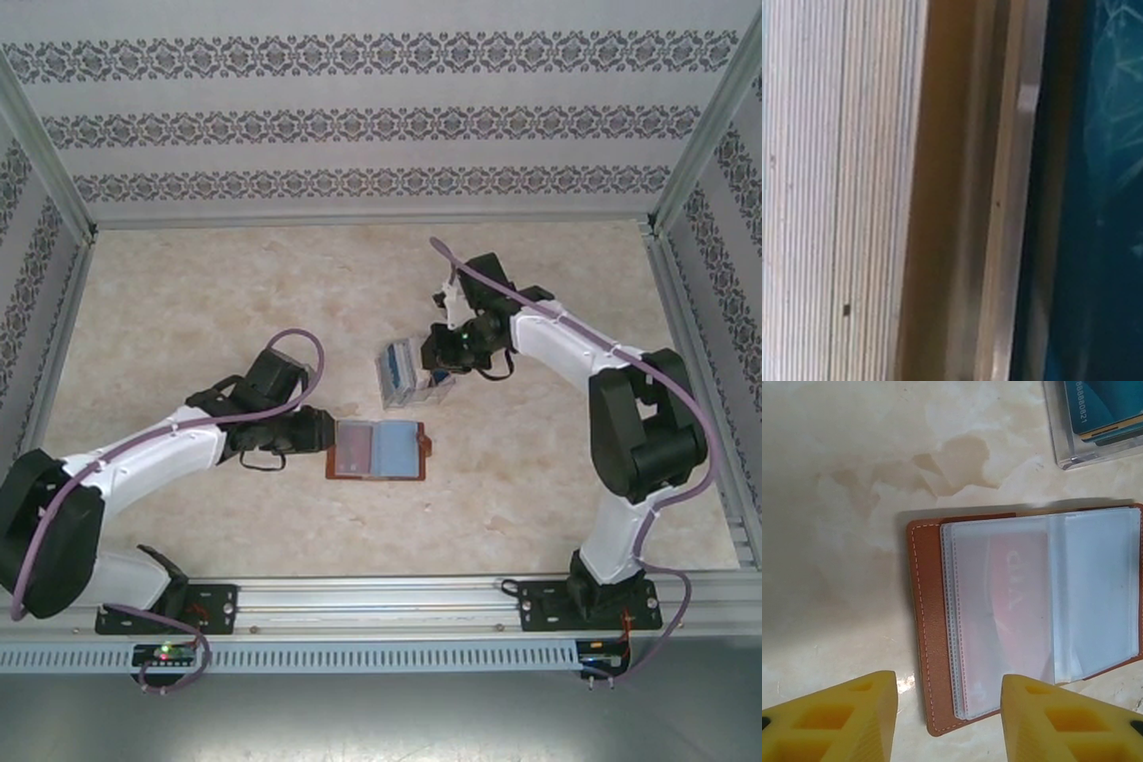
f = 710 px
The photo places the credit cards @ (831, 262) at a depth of 10.4cm.
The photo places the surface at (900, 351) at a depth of 9.7cm.
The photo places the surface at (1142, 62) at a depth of 8.1cm.
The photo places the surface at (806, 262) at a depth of 10.8cm.
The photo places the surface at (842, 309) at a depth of 10.3cm.
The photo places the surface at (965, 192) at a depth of 10.5cm.
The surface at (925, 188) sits 9.6cm from the camera.
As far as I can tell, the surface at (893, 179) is 9.6cm from the camera.
